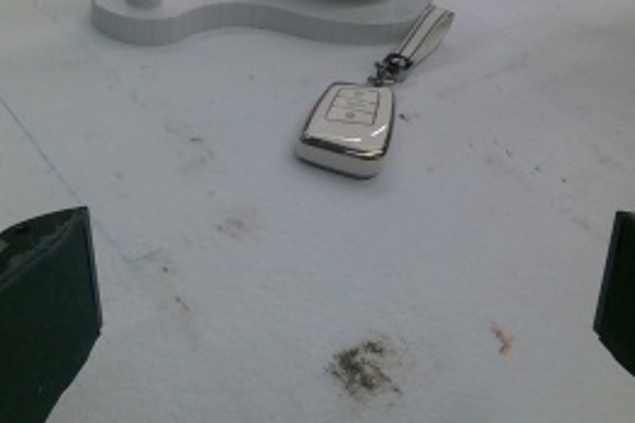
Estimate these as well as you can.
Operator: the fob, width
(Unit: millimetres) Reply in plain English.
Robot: Roughly 37 millimetres.
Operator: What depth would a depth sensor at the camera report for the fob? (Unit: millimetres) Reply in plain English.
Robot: The depth is 239 millimetres.
